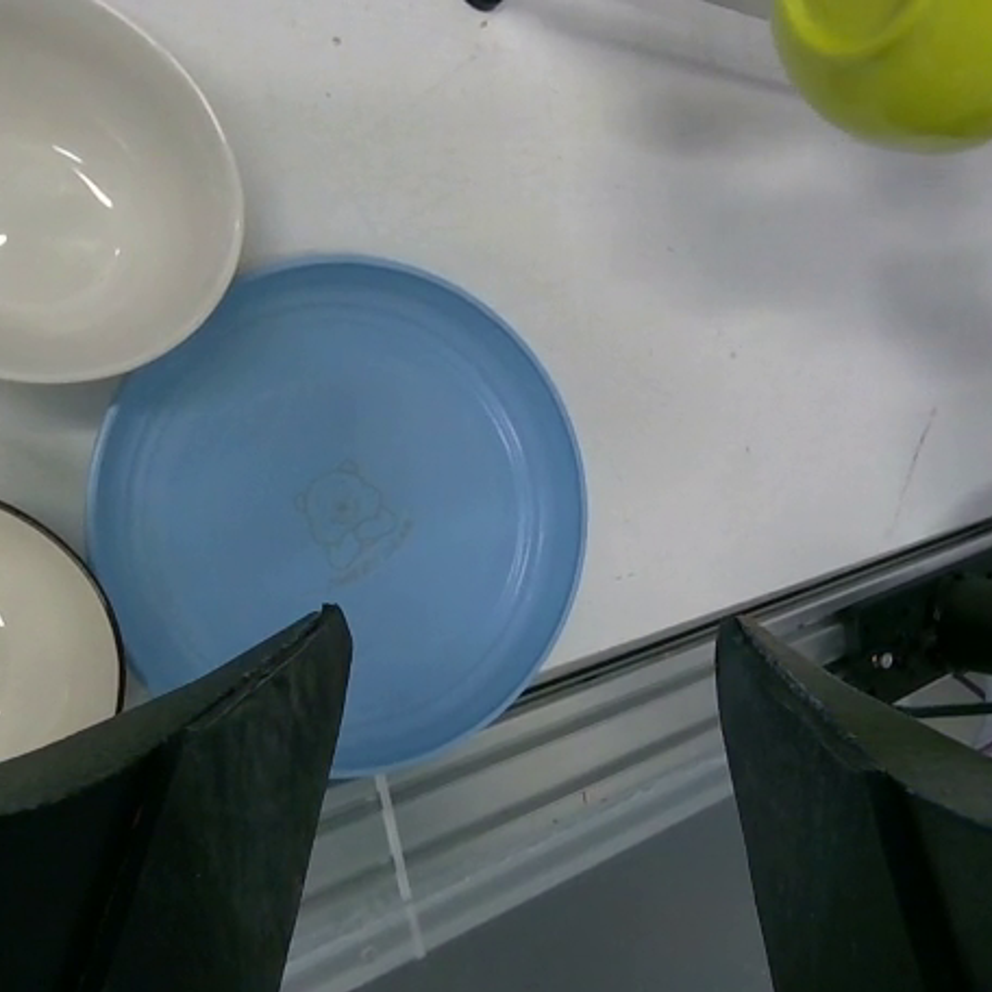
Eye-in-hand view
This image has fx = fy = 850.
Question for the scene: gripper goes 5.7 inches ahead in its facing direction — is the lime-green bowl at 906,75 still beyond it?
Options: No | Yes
Yes

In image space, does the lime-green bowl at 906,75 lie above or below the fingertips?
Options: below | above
above

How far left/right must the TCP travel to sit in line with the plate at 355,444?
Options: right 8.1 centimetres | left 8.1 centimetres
left 8.1 centimetres

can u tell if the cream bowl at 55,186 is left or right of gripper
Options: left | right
left

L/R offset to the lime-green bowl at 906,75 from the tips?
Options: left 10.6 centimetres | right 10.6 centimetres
right 10.6 centimetres

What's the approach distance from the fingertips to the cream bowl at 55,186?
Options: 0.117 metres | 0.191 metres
0.191 metres

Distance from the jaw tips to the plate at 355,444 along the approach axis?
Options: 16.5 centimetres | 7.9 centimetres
16.5 centimetres

